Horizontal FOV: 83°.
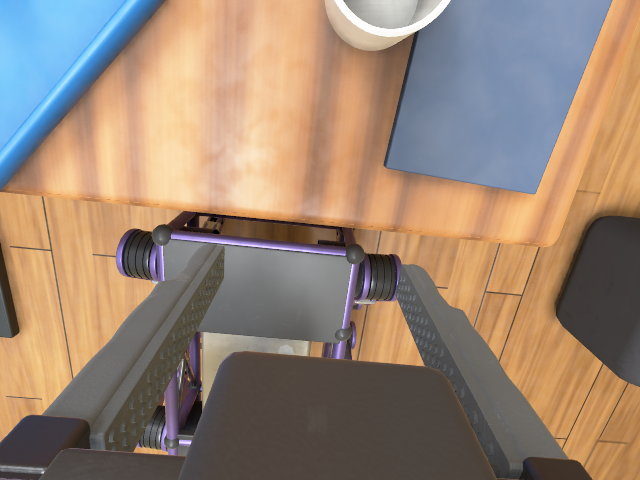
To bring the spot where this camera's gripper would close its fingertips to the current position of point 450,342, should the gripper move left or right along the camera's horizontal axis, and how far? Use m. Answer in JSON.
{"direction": "right", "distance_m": 0.044}

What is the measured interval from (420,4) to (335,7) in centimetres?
8.7

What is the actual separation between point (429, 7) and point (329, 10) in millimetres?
68

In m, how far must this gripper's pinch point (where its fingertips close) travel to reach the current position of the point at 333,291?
0.431

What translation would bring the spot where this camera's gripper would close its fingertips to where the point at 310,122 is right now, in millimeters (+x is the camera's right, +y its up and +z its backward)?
(-5, 117, -146)

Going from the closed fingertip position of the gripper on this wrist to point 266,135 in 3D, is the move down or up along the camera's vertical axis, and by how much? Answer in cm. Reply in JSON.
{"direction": "up", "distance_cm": 10.7}

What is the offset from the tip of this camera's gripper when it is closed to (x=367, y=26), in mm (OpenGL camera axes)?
(32, 141, -45)

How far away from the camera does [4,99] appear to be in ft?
0.978

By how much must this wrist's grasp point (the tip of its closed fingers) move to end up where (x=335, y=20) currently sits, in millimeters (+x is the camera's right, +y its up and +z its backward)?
(14, 167, -83)

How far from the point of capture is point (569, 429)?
1452 millimetres

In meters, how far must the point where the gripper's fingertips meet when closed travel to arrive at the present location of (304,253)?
0.401

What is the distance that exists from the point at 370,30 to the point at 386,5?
0.289ft

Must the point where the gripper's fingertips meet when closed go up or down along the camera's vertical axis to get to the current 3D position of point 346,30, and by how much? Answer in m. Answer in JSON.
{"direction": "up", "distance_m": 0.157}

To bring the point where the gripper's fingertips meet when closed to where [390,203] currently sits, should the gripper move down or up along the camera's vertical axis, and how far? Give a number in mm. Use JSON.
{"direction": "up", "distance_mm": 49}

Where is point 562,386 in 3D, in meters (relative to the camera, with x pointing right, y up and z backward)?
(0.924, -0.558, -1.373)

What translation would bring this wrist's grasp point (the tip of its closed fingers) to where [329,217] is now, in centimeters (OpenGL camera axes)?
(1.3, 3.6, -17.8)

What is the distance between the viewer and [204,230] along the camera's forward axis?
25.76 inches

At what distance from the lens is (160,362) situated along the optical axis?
3.79 inches

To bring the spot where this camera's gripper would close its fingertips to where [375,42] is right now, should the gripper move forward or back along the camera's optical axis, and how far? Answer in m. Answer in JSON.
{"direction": "forward", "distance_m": 0.076}

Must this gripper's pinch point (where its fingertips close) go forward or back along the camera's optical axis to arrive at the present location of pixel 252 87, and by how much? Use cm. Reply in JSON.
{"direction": "forward", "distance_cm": 13.6}
